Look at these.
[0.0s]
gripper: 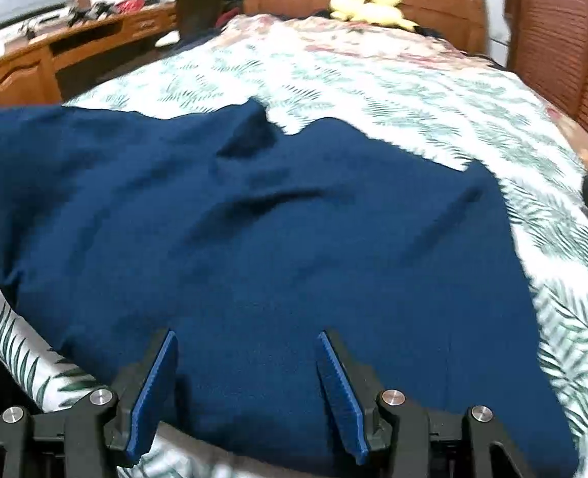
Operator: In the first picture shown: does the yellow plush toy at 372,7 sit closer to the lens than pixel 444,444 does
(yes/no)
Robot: No
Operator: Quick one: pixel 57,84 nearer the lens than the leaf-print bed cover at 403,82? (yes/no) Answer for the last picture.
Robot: No
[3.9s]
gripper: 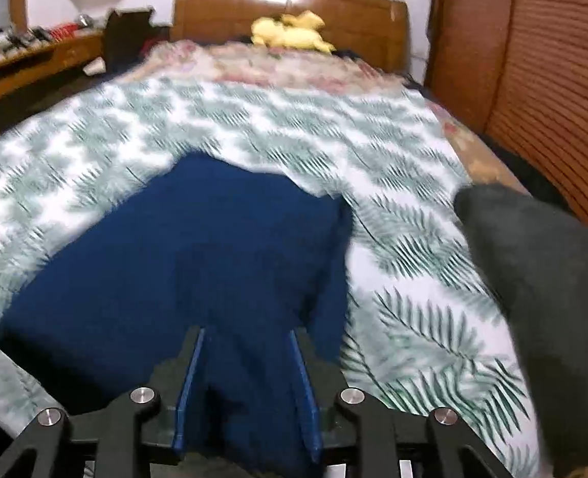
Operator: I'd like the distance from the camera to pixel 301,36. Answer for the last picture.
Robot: 147.0 cm
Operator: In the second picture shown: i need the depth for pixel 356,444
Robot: 6.3 cm
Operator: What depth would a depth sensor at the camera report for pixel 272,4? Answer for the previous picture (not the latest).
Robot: 148.1 cm
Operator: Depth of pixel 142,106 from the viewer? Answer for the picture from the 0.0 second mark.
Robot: 51.2 cm
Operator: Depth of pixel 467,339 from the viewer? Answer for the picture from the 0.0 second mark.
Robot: 13.7 cm
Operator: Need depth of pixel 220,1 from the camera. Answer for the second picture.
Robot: 146.7 cm
